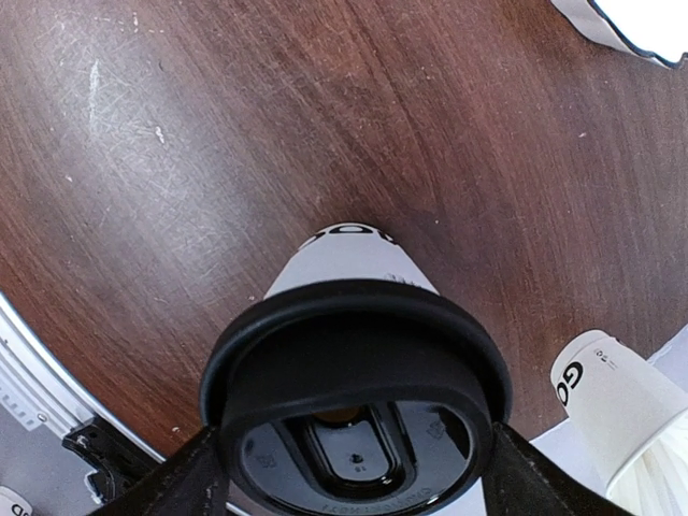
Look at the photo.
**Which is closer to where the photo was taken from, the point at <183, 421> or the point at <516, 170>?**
The point at <516, 170>.

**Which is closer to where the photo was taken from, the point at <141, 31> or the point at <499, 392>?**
The point at <499, 392>.

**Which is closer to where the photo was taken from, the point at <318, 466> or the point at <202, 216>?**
The point at <318, 466>.

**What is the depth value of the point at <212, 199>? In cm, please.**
17.4 cm.

